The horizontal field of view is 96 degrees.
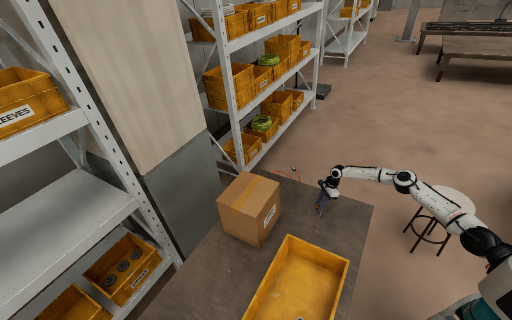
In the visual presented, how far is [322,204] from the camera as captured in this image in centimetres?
129.4

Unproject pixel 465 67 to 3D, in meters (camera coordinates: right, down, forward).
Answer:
(4.190, -1.850, 4.671)

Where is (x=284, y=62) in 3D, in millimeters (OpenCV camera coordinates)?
(309, -1058, 2533)

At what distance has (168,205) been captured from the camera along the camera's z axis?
1.518 m

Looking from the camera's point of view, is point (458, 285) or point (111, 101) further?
point (458, 285)

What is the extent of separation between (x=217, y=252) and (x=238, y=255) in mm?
118

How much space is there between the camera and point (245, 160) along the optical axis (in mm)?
2341

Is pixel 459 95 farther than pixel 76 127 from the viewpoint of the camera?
Yes

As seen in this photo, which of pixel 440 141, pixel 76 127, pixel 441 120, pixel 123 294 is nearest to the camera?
pixel 76 127

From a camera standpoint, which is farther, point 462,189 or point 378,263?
point 462,189

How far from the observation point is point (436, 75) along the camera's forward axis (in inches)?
176.51

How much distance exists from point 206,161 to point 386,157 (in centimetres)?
217.7

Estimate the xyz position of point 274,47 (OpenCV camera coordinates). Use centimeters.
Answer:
(20.4, -124.3, 258.0)

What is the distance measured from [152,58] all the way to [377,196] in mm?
2260

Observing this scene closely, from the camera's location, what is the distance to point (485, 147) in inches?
109.00

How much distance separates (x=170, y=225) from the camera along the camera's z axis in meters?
1.591

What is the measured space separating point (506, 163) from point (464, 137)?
0.527 m

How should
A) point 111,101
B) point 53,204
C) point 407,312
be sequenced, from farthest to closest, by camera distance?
point 407,312
point 53,204
point 111,101

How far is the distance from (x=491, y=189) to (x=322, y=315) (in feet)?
7.962

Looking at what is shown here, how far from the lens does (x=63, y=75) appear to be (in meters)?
0.865

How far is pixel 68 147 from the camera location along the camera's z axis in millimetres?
1424

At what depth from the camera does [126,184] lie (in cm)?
122.7

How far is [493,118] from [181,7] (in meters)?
4.257
